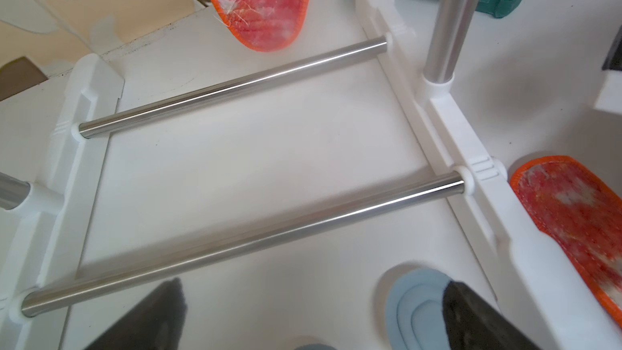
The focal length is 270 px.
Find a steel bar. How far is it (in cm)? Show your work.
Pixel: (53, 297)
Opposite edges: (21, 306), (461, 179)
Apparent size = sqrt((461 - 21)^2 + (306 - 179)^2) = 458 px
Physical size: about 34.2 cm
Depth = focal length * physical size / apparent size = 270 * 34.2 / 458 = 20.2 cm
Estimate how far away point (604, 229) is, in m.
0.195
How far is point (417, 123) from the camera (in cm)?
25.4
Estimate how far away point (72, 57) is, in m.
0.429
